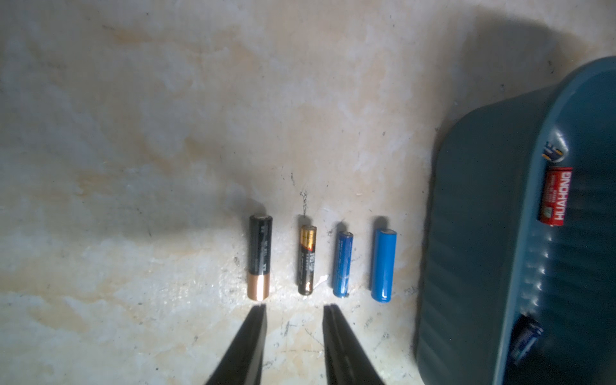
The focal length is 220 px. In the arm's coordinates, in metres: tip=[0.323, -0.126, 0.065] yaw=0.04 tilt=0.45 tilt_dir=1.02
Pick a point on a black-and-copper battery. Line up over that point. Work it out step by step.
Black-and-copper battery: at (260, 253)
Going straight down, the gripper lands at: (282, 265)
Offset right in the image ~ -0.014 m
Offset up in the image ~ 0.014 m
Image right, in the arm's axes = (cos(yaw), sin(yaw)) = (cos(0.04), sin(0.04)) = (0.999, 0.040)
Image up, in the arm's axes = (-sin(yaw), cos(yaw)) = (-0.040, 0.999)
Move = offset right * image right + offset up * image up = -0.014 * (0.999, 0.040) + 0.014 * (-0.040, 0.999) = (-0.015, 0.013) m
Target = tip + move = (0.323, -0.126) + (-0.015, 0.013) = (0.308, -0.113) m
Length of the move = sqrt((-0.015)**2 + 0.013**2) = 0.01985 m
Lined up before moving (within 0.02 m)? 0.01985 < 0.02, so yes
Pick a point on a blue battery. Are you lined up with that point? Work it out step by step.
Blue battery: at (383, 263)
Going straight down, the gripper lands at: (282, 265)
Offset right in the image ~ 0.070 m
Offset up in the image ~ -0.002 m
Image right, in the arm's axes = (cos(yaw), sin(yaw)) = (cos(0.04), sin(0.04)) = (0.999, 0.040)
Image up, in the arm's axes = (-sin(yaw), cos(yaw)) = (-0.040, 0.999)
Move = offset right * image right + offset up * image up = 0.070 * (0.999, 0.040) + (-0.002) * (-0.040, 0.999) = (0.070, 0.001) m
Target = tip + move = (0.323, -0.126) + (0.070, 0.001) = (0.393, -0.125) m
Length of the move = sqrt(0.070**2 + 0.001**2) = 0.070 m
Lined up (within 0.02 m)? 0.070 >= 0.02, so no
